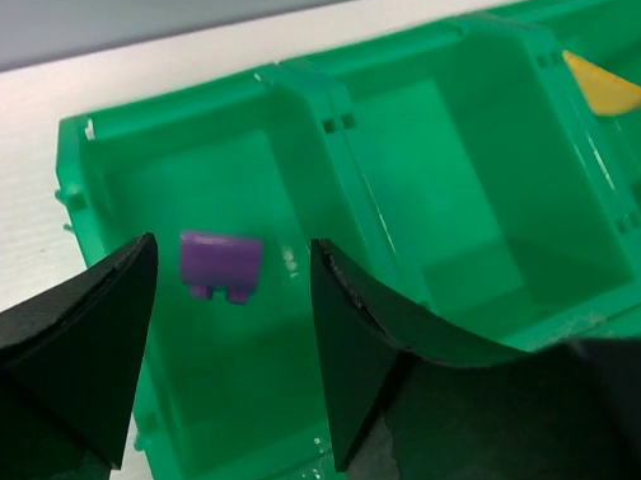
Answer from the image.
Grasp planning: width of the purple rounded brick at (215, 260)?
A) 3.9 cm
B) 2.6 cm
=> B
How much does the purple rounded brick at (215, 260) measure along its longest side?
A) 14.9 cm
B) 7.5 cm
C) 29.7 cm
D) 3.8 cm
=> D
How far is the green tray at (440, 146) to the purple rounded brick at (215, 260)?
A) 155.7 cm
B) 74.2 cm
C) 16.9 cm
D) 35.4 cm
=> C
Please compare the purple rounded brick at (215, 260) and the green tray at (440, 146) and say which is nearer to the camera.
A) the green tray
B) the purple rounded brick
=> B
